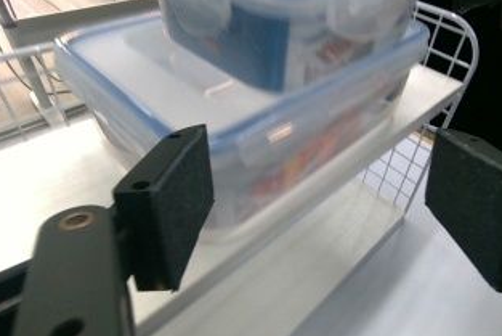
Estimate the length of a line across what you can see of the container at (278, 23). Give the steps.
True span ≈ 13.0 cm
Opposite edges: (167, 30), (403, 30)
Apparent span = 403 − 167 = 236 px
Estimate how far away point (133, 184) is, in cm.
7.3
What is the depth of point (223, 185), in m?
0.146
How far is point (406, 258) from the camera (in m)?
0.412
